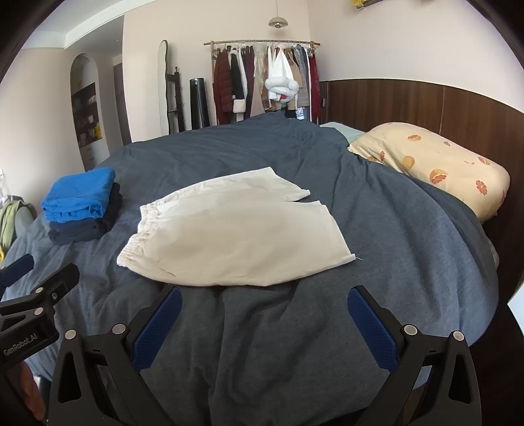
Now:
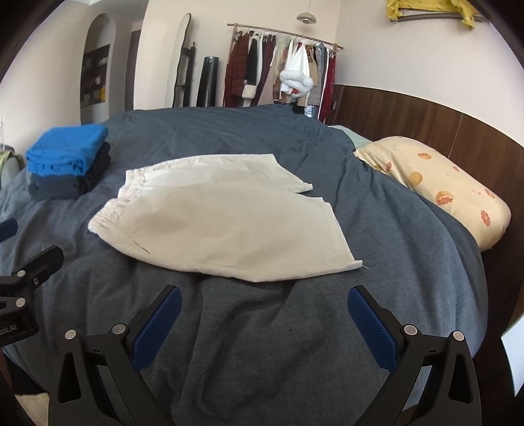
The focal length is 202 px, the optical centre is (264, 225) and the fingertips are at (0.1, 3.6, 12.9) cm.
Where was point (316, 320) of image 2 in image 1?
[318, 311]
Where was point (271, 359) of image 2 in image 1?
[282, 347]
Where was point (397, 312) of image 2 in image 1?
[390, 294]
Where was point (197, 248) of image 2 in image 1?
[213, 266]
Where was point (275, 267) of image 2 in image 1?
[280, 271]
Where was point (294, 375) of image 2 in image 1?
[303, 358]
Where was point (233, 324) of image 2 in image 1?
[250, 323]
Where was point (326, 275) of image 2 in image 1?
[324, 271]
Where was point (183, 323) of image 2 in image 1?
[210, 328]
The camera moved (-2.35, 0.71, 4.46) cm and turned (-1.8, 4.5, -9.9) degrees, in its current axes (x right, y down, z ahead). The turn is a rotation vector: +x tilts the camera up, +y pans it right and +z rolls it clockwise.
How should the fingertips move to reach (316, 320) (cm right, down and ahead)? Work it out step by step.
Match in image 1: (318, 311)
Lens distortion: too large to triangulate
Depth by eye ~ 17.4 cm
Right of the camera ~ 5.0 cm
Down from the camera ~ 9.2 cm
Offset = (right, down, depth) - fingertips = (5.0, 9.2, 17.4) - (0.1, 3.6, 12.9) = (4.9, 5.6, 4.5) cm
Would closing now pinch that exact spot? no
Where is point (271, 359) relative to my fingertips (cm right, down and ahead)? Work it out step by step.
Match in image 1: (282, 347)
Lens distortion: too large to triangulate
Depth by eye ~ 14.9 cm
Right of the camera ~ 0.6 cm
Down from the camera ~ 11.8 cm
Offset = (right, down, depth) - fingertips = (0.6, 11.8, 14.9) - (0.1, 3.6, 12.9) = (0.5, 8.2, 2.0) cm
Would closing now pinch that exact spot? no
